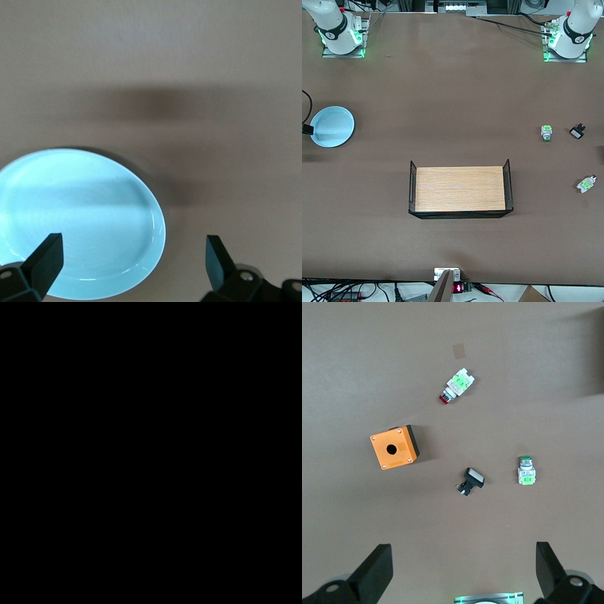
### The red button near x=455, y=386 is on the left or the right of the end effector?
left

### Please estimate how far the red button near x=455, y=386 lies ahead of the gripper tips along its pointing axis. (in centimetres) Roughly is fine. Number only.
37

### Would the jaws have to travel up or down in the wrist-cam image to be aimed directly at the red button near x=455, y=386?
up

